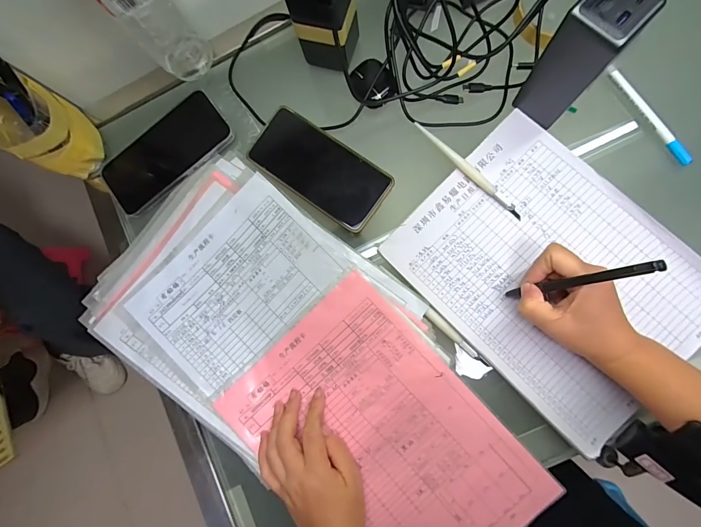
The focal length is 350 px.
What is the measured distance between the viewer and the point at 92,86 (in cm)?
43.4

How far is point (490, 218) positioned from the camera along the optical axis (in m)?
0.37

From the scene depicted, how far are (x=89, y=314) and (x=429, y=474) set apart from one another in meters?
0.41

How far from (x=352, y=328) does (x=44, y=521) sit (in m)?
1.59

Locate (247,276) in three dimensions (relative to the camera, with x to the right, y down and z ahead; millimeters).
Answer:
(-114, 15, 383)

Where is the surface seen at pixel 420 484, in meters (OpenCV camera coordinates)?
(0.072, 0.225, 0.354)

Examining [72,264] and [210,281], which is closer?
[210,281]

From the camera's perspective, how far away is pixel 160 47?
416 mm

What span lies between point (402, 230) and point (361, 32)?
242mm

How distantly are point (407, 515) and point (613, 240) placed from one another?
1.151ft

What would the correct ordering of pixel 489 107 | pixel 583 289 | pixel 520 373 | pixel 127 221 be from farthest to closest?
pixel 127 221
pixel 489 107
pixel 520 373
pixel 583 289

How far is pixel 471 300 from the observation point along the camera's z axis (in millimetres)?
362

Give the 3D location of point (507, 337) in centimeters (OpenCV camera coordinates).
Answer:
(16.2, 7.6, 35.5)

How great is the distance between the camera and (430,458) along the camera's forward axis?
35.6cm

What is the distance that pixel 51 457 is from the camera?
1209 mm

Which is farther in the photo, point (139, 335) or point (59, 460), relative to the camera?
point (59, 460)

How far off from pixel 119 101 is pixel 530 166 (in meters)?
0.52

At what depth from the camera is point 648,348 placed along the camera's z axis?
300 mm

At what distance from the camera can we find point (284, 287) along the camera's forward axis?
0.38 meters

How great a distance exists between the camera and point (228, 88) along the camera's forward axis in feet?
1.42

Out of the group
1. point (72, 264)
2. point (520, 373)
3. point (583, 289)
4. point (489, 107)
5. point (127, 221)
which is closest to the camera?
point (583, 289)

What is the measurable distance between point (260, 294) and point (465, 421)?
252 millimetres
